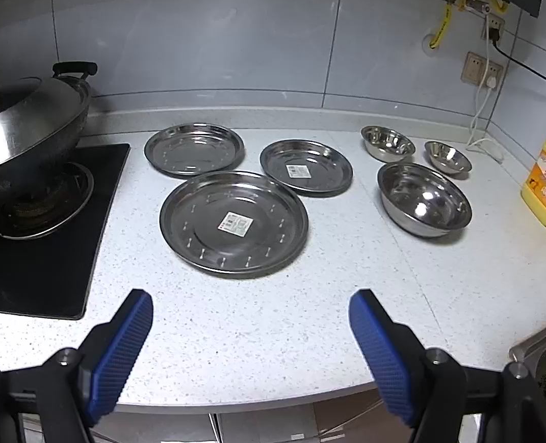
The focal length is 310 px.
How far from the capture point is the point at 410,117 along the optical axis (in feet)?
2.39

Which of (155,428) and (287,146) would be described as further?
(155,428)

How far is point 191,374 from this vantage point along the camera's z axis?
27.8 cm

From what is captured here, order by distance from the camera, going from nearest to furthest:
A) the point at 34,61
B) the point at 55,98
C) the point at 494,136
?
the point at 55,98 → the point at 34,61 → the point at 494,136

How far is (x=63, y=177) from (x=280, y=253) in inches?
14.90

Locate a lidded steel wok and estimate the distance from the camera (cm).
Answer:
(1, 141), 26.0 cm

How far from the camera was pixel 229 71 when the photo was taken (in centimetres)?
57.8

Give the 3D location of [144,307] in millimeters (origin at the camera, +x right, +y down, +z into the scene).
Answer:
(-45, 31, 101)

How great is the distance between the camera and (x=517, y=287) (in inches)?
15.85

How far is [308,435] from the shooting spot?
86.0cm

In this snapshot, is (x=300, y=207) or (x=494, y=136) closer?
(x=300, y=207)

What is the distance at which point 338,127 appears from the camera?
0.70 m

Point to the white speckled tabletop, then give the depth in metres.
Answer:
(256, 324), 0.332 metres

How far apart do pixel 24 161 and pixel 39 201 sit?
0.426 feet

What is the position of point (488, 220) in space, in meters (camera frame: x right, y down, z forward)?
(0.439, 0.003, 0.526)

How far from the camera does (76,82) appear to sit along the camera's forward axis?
40.7 cm

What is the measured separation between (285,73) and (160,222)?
0.41 meters

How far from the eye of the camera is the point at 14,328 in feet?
0.86

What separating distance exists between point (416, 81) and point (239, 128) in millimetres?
453
